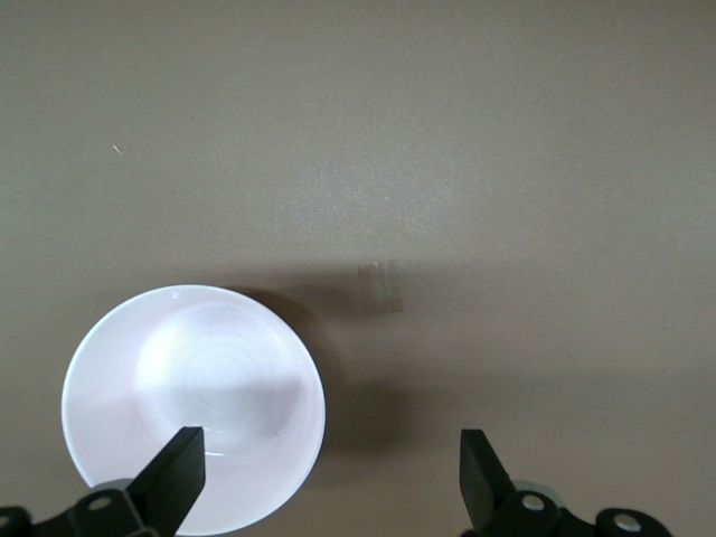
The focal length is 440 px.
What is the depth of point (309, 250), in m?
0.235
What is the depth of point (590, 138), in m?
0.237
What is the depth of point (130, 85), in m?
0.227
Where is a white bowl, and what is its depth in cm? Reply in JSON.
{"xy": [182, 355], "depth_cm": 23.5}
